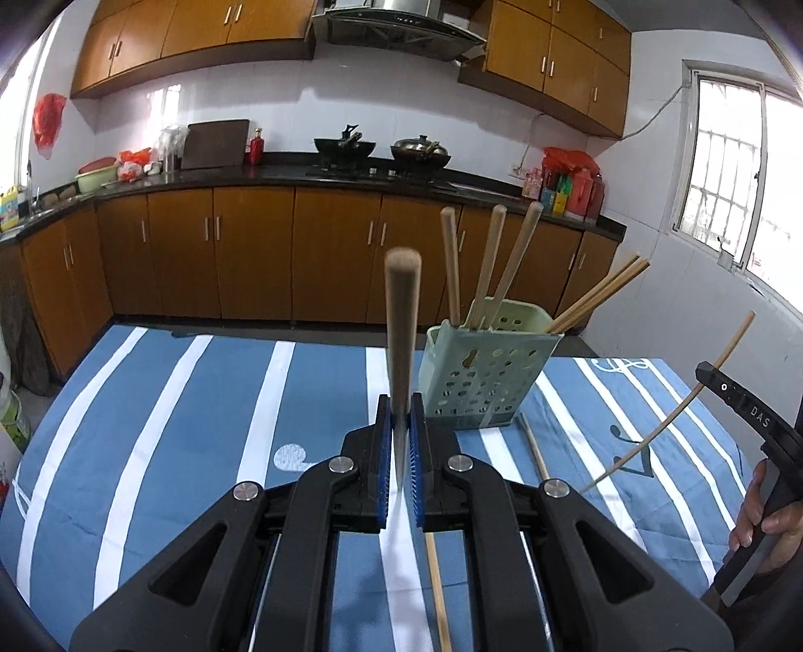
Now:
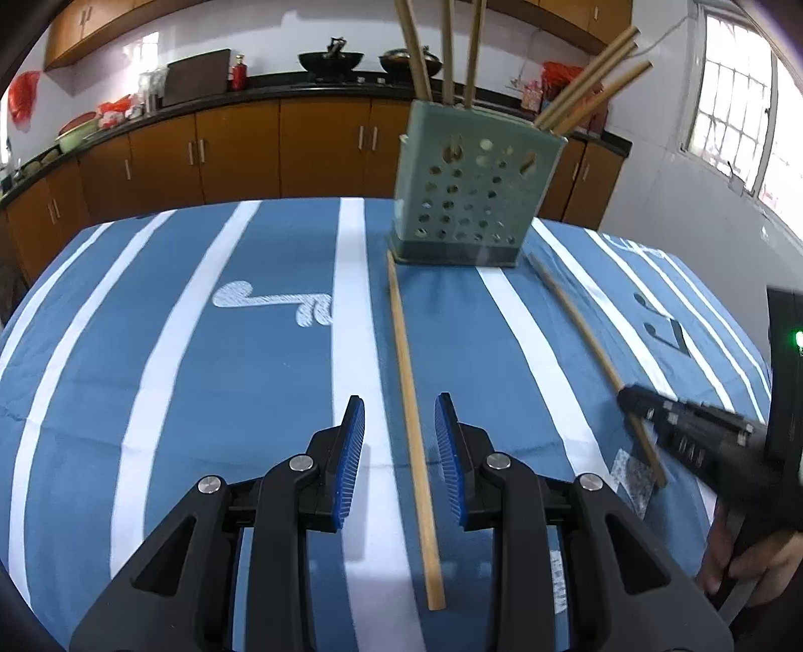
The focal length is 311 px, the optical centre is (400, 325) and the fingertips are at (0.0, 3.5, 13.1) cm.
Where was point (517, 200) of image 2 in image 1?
[517, 382]
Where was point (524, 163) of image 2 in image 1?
[527, 354]
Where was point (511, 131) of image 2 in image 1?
[519, 339]
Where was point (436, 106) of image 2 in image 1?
[462, 331]
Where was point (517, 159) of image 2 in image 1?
[521, 356]
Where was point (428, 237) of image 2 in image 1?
[444, 414]
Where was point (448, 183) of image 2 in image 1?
[464, 380]
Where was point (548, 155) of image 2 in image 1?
[547, 347]
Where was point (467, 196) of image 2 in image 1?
[478, 386]
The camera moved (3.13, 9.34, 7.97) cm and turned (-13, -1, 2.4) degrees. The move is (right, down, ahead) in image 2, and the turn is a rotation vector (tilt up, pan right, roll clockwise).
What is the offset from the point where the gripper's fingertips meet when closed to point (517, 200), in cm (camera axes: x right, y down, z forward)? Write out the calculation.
In image 1: (517, 382)
Lens distortion: too large to triangulate
Estimated depth ≈ 24.0 cm
Right of the camera ≈ 10.2 cm
Down from the camera ≈ -10.9 cm
Offset = (right, down, depth) - fingertips = (10.2, -10.9, 24.0) - (0.0, 3.5, 13.1) = (10.2, -14.4, 10.9) cm
Between the fingers? no
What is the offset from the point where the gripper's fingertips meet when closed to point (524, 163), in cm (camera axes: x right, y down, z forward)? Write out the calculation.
In image 1: (527, 354)
Lens distortion: too large to triangulate
Estimated depth ≈ 21.3 cm
Right of the camera ≈ 10.1 cm
Down from the camera ≈ -13.2 cm
Offset = (right, down, depth) - fingertips = (10.1, -13.2, 21.3) - (0.0, 3.5, 13.1) = (10.1, -16.7, 8.2) cm
Between the fingers? no
